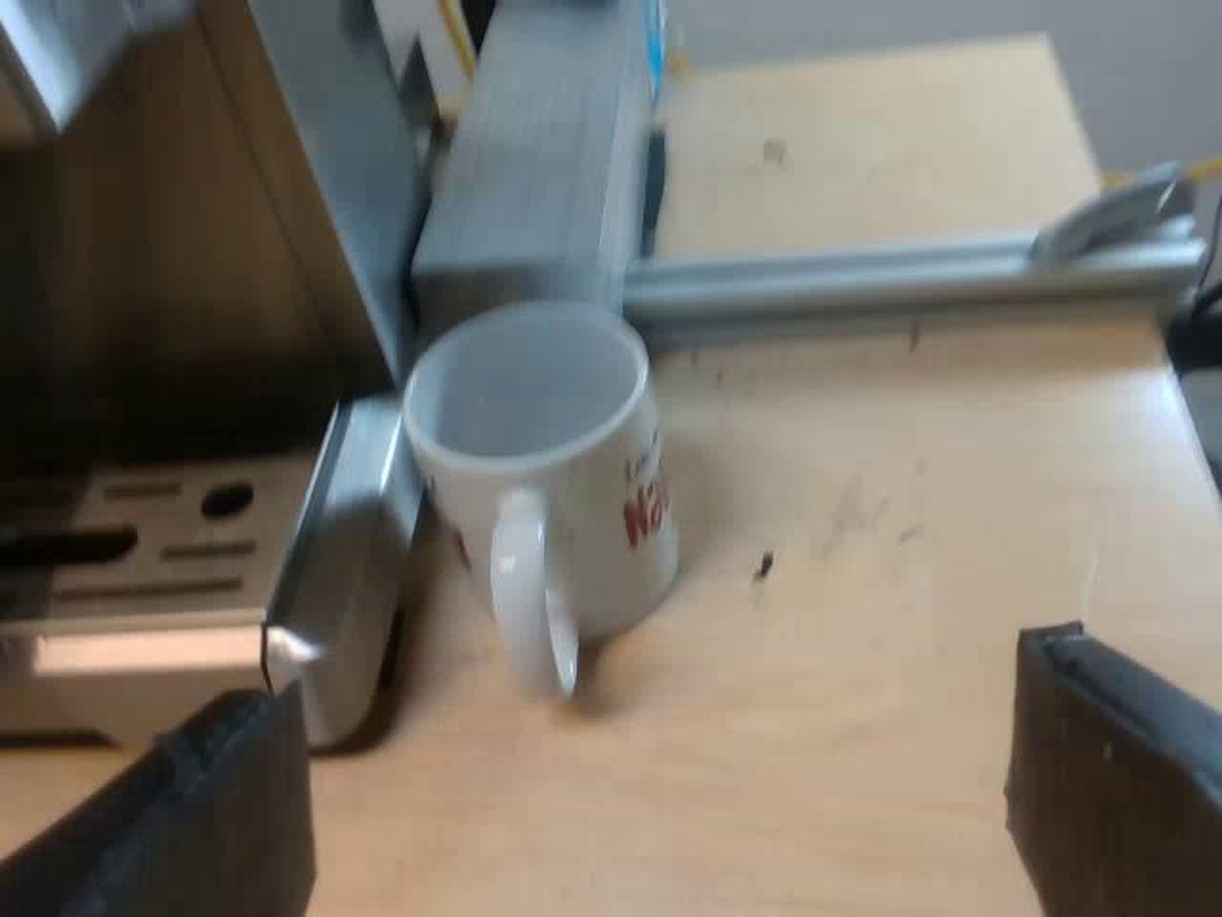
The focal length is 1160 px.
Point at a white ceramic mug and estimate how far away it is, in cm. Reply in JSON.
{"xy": [573, 514], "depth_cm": 36.5}
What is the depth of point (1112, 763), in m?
0.089
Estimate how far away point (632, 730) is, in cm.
38.7
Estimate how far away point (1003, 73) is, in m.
0.659
